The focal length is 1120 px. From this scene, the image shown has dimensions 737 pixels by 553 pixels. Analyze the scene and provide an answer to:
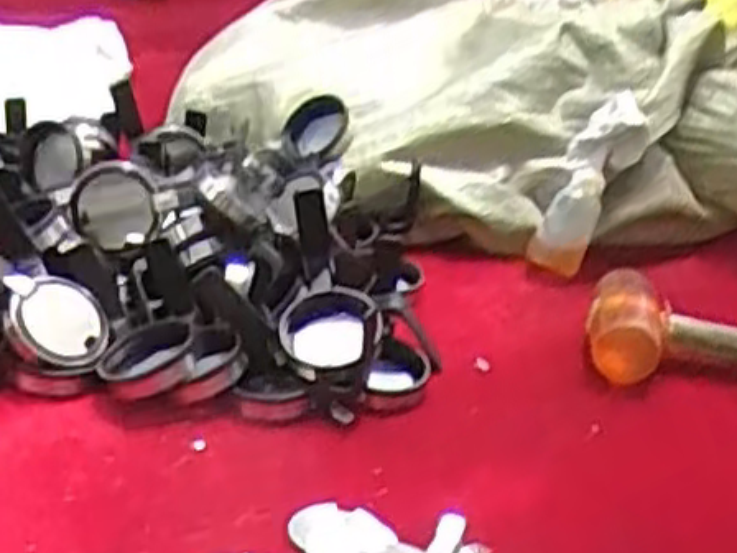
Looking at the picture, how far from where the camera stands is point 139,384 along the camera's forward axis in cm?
77.6

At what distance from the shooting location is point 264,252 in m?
0.86

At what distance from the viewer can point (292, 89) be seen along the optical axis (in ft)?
3.76

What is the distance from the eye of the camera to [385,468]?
736 millimetres

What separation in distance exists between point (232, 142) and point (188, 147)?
7.1 cm

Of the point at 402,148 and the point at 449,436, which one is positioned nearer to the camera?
the point at 449,436

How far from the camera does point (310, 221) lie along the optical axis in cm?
83.8

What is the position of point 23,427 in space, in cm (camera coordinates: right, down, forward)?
(-23.3, 10.2, 75.7)

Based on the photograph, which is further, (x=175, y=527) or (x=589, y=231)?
(x=589, y=231)

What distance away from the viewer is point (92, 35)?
146.3 centimetres

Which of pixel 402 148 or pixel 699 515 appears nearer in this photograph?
pixel 699 515

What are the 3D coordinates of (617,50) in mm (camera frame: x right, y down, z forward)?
(242, -219, 1093)

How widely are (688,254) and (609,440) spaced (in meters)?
0.36

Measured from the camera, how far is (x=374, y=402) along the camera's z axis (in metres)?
0.81

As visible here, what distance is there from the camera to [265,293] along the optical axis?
2.772 feet

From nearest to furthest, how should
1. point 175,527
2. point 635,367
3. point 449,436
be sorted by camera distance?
point 175,527 < point 449,436 < point 635,367

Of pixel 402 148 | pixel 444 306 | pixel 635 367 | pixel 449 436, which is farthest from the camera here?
pixel 402 148

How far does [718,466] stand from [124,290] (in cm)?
47.3

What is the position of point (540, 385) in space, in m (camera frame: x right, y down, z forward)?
(0.134, 0.085, 0.865)

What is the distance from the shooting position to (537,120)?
1076mm

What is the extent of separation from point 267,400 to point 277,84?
461mm

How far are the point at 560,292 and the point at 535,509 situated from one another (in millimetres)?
334

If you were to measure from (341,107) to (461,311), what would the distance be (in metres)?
0.25
